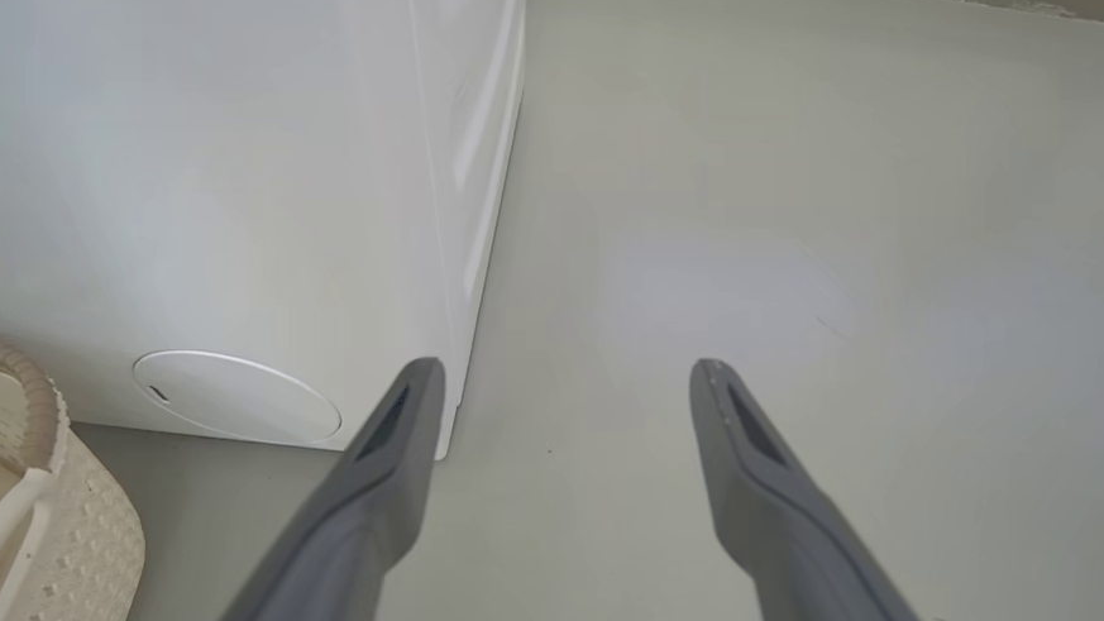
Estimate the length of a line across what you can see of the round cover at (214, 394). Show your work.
True span ≈ 10.3 cm
Endpoints: (137, 385), (338, 410)
Apparent span = √((338 - 137)² + (410 - 385)²) = 203 px
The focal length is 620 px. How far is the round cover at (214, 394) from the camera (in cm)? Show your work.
Distance from the camera = focal length × true span / apparent span = 620 × 10.3 / 203 = 31.5 cm
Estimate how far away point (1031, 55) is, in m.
0.734
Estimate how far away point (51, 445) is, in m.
0.238
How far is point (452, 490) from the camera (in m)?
0.368
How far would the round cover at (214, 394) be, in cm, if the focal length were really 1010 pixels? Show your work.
Distance from the camera = focal length × true span / apparent span = 1010 × 10.3 / 203 = 51.2 cm
